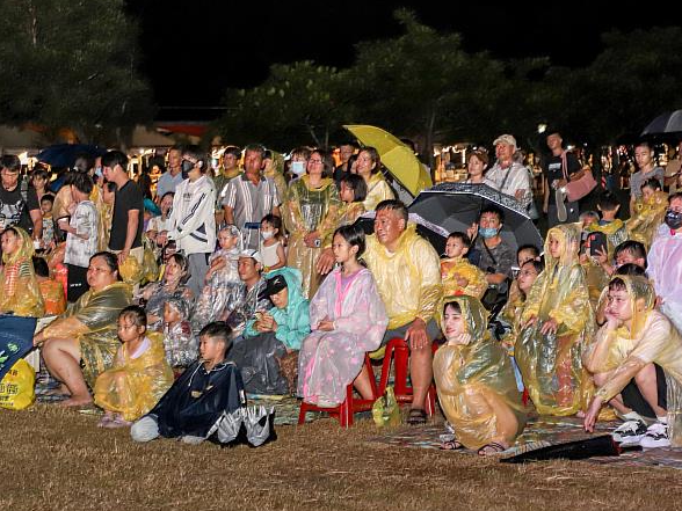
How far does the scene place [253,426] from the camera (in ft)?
23.1

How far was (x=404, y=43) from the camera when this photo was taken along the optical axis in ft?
116

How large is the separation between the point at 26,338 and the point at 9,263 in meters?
0.88

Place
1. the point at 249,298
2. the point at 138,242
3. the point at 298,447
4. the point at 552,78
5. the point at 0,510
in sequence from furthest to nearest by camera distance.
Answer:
1. the point at 552,78
2. the point at 138,242
3. the point at 249,298
4. the point at 298,447
5. the point at 0,510

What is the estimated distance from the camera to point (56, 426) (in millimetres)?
7596

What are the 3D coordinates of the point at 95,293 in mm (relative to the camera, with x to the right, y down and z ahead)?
(-1735, 271, 8385)

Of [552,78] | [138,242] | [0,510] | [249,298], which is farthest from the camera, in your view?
[552,78]

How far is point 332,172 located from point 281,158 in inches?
34.3

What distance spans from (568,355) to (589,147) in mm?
29760

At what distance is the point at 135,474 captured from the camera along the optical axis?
641 centimetres

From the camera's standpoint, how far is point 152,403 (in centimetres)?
769

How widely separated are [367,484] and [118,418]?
215 cm

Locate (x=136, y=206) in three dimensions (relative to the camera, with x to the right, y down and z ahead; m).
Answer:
(-1.73, -0.41, 9.99)

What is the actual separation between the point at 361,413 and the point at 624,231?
3004 mm

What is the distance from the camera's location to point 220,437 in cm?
701

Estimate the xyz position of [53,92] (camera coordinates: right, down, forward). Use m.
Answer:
(-7.83, -4.46, 32.23)

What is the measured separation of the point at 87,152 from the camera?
18713 mm

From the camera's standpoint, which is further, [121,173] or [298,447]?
[121,173]

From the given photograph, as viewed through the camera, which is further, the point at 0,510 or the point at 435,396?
the point at 435,396

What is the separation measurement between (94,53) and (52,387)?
81.6ft

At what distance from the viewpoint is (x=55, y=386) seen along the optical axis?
900cm

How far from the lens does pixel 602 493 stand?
19.6 feet

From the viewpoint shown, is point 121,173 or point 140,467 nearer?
point 140,467
